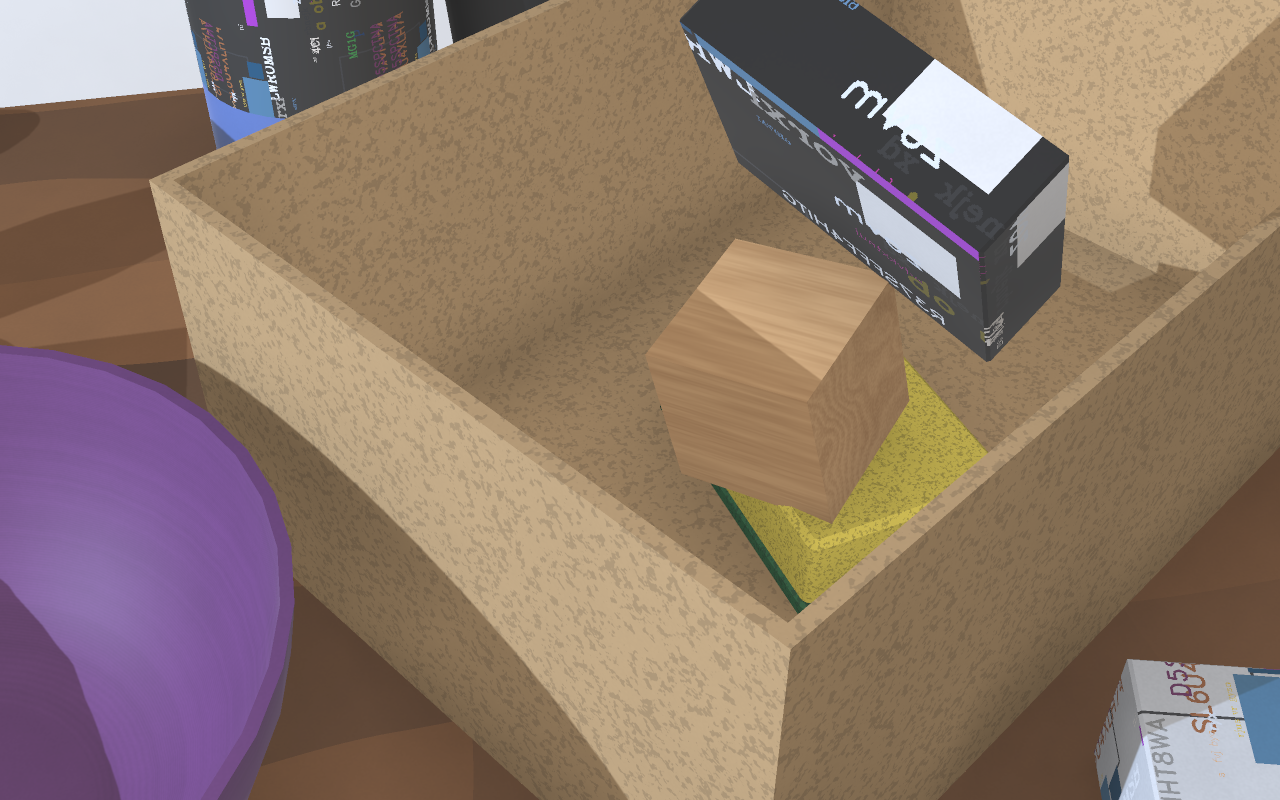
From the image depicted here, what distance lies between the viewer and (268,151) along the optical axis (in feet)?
1.219

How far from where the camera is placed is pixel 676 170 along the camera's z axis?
0.501 meters

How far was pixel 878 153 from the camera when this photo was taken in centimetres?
31.1

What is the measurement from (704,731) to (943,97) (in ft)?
0.456

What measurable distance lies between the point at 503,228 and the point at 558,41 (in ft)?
0.192

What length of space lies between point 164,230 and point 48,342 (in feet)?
0.518

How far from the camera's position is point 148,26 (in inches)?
37.81

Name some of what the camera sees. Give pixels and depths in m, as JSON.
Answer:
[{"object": "box", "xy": [890, 157], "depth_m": 0.310}]

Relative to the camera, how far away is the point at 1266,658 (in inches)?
15.78

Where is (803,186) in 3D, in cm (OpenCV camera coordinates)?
(4.0, -5.3, 36.7)

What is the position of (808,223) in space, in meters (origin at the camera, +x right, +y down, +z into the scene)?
(0.062, -0.065, 0.545)

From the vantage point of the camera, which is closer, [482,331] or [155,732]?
[155,732]

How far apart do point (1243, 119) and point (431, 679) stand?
306mm

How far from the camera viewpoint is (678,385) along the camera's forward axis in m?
0.383

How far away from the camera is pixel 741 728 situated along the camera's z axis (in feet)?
0.906

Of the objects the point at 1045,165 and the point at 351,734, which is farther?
the point at 351,734

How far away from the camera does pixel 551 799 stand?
0.361 meters

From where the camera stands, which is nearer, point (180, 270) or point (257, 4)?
point (180, 270)
